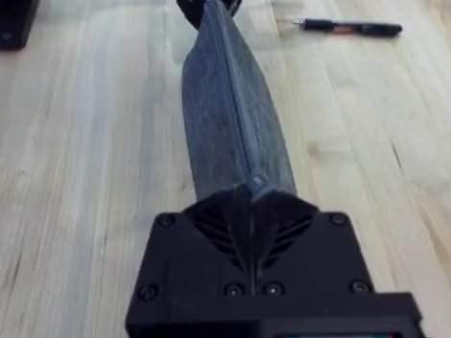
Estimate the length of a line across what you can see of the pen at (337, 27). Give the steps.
True size: about 13.3 cm
Endpoints: (297, 25), (401, 31)
Apparent size = sqrt((401 - 297)^2 + (31 - 25)^2) = 104 px
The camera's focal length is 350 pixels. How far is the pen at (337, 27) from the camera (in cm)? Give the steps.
Distance from the camera = focal length * true size / apparent size = 350 * 13.3 / 104 = 44.8 cm
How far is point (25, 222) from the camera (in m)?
0.281
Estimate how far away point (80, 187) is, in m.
0.302
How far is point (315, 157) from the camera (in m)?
0.341
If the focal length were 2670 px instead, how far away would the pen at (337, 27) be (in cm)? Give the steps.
Distance from the camera = focal length * true size / apparent size = 2670 * 13.3 / 104 = 341.5 cm
